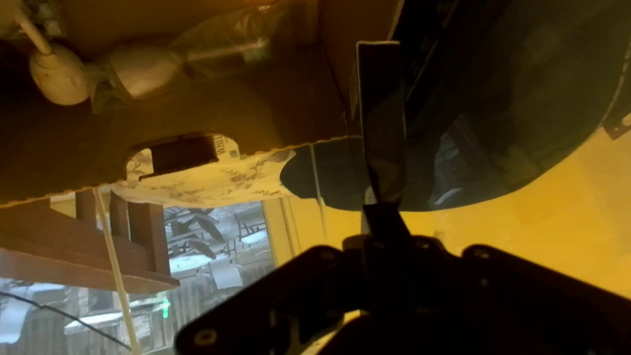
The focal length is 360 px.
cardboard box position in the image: (x=291, y=104)
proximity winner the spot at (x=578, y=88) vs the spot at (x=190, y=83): the spot at (x=578, y=88)
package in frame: yes
